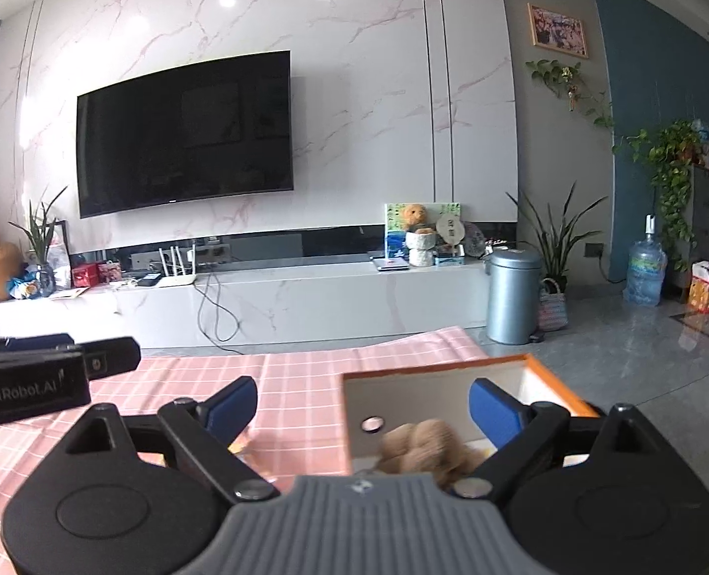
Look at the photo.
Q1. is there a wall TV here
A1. yes

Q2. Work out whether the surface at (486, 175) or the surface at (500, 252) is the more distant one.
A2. The surface at (486, 175) is deeper.

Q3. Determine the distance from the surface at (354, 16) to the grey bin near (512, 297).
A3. approx 5.3ft

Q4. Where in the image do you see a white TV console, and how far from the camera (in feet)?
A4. (296, 301), 5.4ft

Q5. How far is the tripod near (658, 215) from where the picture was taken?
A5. I can't tell, because I don't see any tripod.

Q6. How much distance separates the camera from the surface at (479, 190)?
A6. Roughly 6.1ft from the viewpoint.

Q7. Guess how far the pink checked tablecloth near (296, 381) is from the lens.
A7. Somewhere near 1.9ft.

